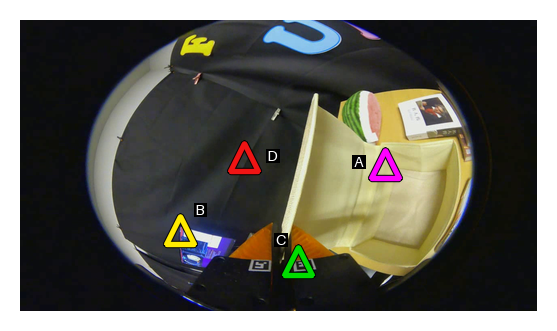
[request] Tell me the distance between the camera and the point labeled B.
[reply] 458 millimeters
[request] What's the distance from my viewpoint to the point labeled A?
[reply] 257 millimeters
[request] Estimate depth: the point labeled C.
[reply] 67 millimeters
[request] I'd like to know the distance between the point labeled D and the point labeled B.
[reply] 635 millimeters
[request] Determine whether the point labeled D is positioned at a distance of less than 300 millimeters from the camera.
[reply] no
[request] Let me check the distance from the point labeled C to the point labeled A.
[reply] 321 millimeters
